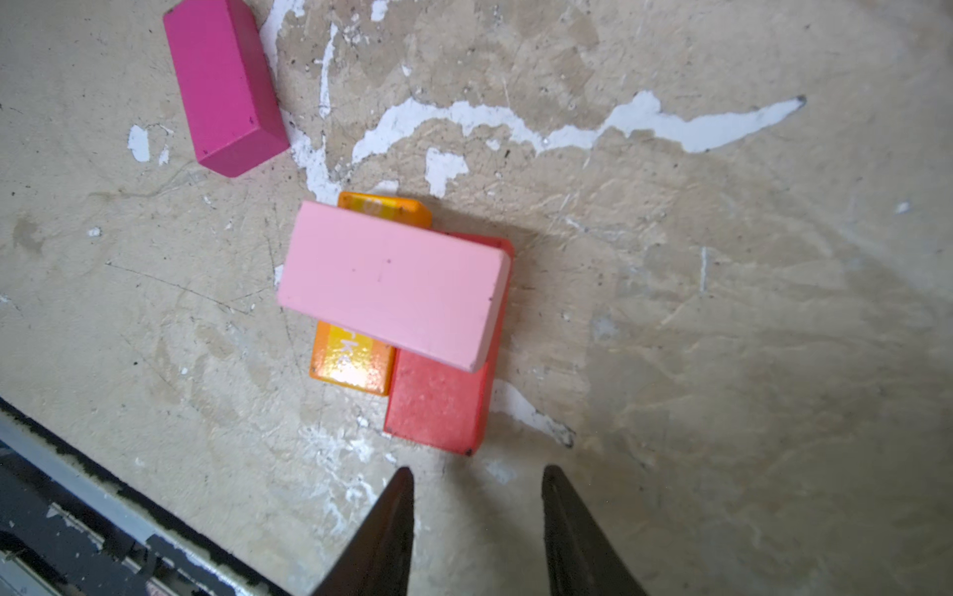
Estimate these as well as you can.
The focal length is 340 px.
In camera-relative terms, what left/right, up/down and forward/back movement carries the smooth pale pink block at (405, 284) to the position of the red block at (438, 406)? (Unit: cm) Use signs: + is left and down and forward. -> -0.7, 3.3, 1.2
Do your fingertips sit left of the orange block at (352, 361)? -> Nope.
